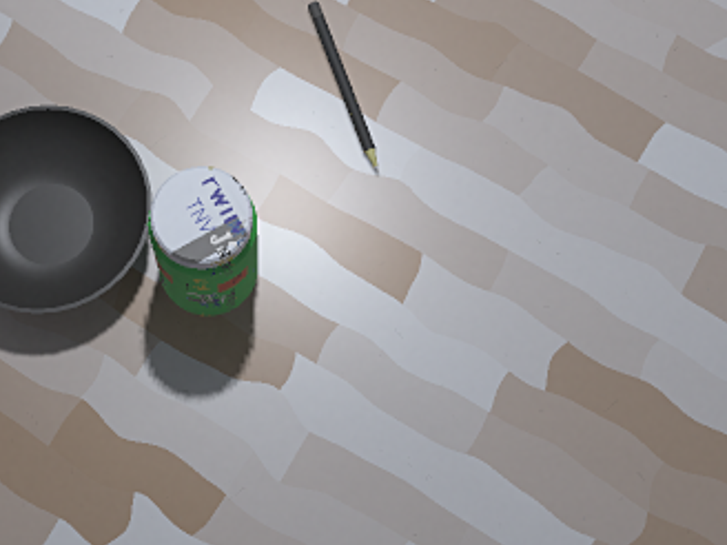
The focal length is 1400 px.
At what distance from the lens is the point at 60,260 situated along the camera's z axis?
989 mm

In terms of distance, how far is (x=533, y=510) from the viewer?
3.180 ft

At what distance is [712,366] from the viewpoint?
1005 millimetres

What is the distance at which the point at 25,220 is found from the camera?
0.995 meters

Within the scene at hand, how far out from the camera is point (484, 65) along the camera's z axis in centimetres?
105.6

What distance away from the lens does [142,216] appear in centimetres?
97.1
